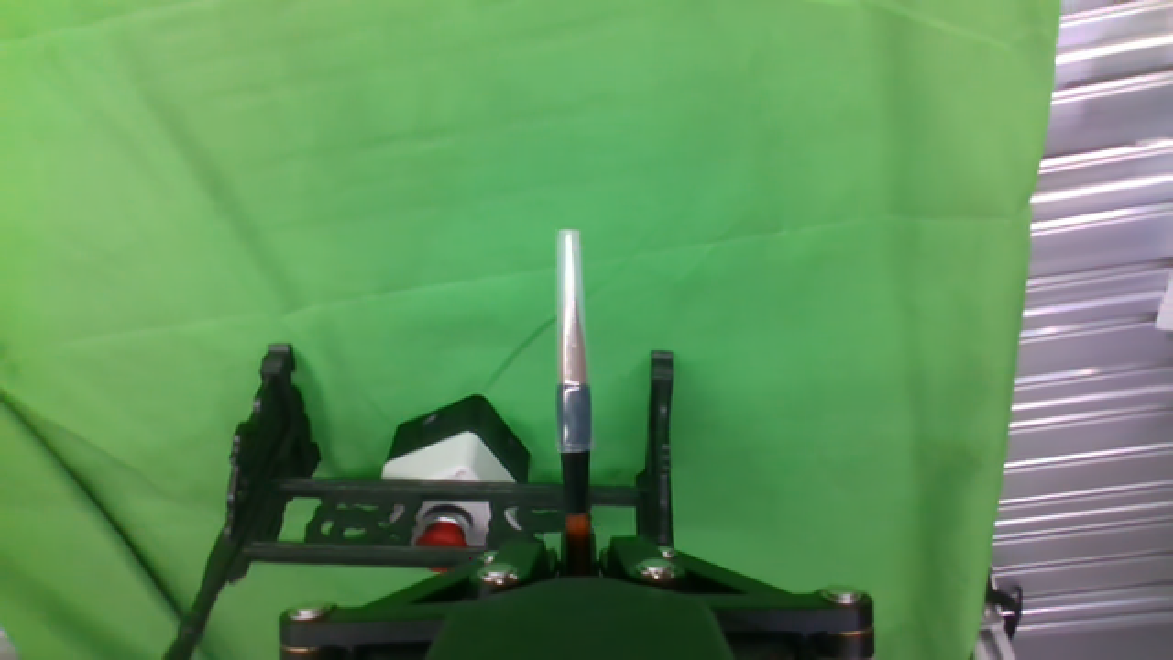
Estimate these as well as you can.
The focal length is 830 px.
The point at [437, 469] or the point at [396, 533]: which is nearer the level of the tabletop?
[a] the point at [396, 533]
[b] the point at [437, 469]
[b] the point at [437, 469]
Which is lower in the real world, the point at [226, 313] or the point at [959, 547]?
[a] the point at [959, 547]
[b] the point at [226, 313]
[b] the point at [226, 313]
